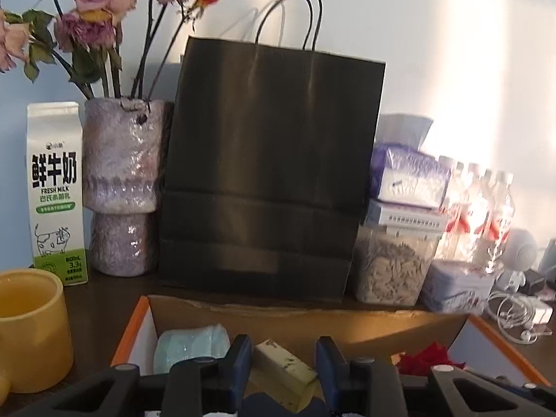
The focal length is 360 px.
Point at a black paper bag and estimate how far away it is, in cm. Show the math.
Pixel: (272, 129)
Endpoints: (168, 156), (366, 186)
Apparent span = sqrt((366 - 168)^2 + (186 - 156)^2) = 200 px
True span: about 24.9 cm
Distance = focal length * true span / apparent span = 360 * 24.9 / 200 = 44.8 cm
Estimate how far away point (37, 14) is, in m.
0.300
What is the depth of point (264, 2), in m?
0.450
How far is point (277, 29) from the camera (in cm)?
46.6
